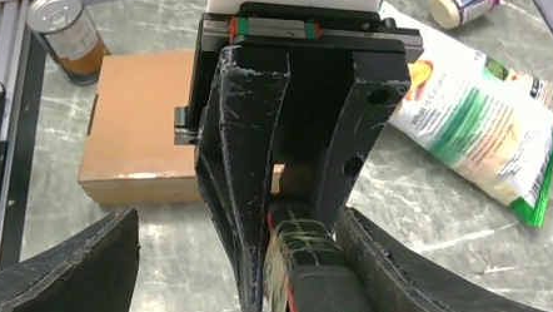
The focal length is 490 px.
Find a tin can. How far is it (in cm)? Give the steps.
Pixel: (69, 28)
Edges: (49, 50), (92, 21)
Apparent size = sqrt((92 - 49)**2 + (50 - 21)**2) = 52 px
Actual size ~ 6.6 cm
Depth = focal length * actual size / apparent size = 490 * 6.6 / 52 = 62.2 cm
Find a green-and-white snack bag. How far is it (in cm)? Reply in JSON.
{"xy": [483, 129], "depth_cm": 50.1}
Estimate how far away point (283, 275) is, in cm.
12.8
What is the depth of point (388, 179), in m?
0.572
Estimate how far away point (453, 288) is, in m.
0.088
